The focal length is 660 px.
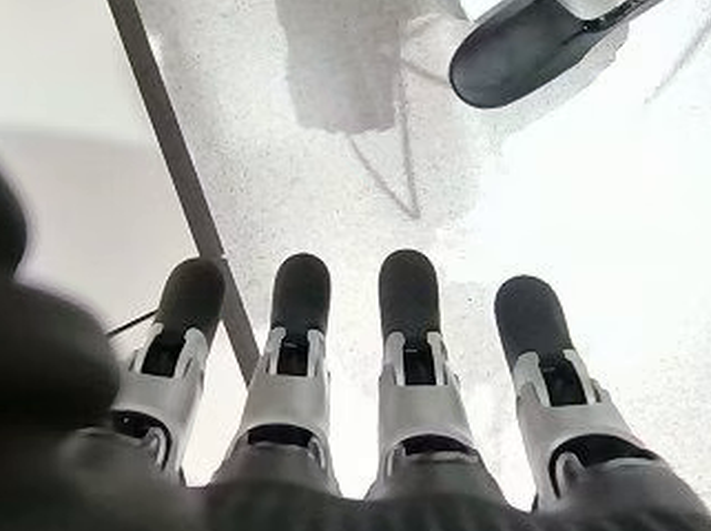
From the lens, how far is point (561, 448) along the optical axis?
92mm

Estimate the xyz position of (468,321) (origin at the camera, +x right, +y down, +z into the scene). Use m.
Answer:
(0.098, 0.050, 0.591)

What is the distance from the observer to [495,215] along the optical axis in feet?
1.879

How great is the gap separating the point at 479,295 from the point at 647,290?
0.131 m

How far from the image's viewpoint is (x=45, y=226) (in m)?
0.360

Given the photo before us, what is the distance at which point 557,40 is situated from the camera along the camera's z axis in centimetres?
51.4

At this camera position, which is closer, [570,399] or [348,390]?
[570,399]

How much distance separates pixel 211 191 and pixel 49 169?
0.229 meters

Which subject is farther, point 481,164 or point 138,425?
point 481,164

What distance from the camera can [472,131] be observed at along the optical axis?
1.857 feet

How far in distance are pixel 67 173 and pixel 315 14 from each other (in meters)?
0.276

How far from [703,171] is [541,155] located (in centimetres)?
11.9

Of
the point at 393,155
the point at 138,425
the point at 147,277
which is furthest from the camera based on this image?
the point at 393,155

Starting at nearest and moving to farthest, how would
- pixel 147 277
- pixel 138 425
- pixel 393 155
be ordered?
pixel 138 425, pixel 147 277, pixel 393 155

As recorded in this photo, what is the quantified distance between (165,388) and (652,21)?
1.755 feet

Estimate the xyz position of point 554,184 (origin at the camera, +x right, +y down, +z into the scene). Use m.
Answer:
(0.161, -0.066, 0.559)

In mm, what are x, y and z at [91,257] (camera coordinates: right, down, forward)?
(-160, -5, 390)

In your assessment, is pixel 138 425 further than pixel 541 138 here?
No

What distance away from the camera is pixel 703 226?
54.4 cm

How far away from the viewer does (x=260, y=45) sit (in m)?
0.585

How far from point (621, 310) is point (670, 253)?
5.8 cm

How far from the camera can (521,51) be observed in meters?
0.520

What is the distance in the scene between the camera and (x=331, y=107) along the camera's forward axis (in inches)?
22.91
